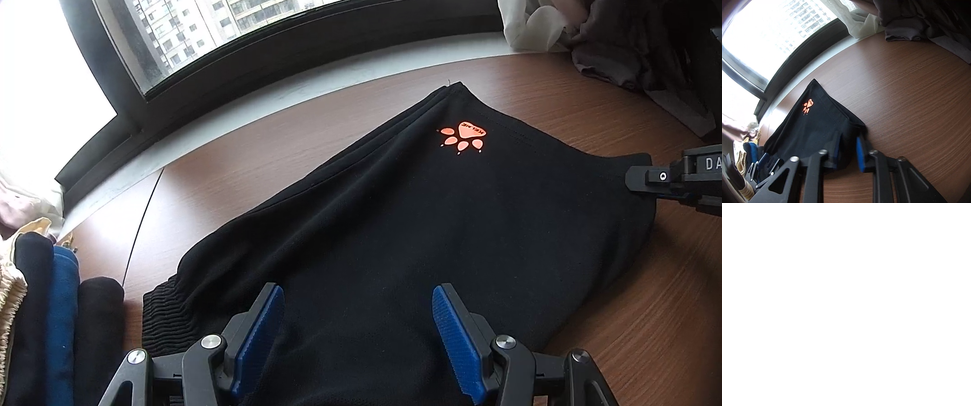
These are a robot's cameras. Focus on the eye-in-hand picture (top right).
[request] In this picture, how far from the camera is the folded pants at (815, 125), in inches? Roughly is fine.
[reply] 7
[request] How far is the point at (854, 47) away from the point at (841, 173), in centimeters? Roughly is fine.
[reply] 32
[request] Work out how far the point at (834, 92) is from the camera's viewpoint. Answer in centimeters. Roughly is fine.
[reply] 21
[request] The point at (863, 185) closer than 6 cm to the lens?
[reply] No
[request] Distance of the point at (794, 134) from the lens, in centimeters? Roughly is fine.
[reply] 20
